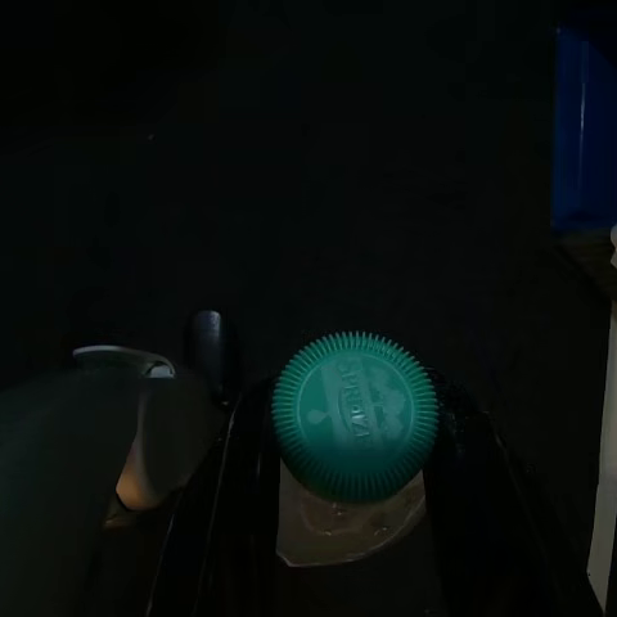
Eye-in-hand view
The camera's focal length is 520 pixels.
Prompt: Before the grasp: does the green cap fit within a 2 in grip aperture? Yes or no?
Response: yes

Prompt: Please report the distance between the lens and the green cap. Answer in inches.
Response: 3.2 in

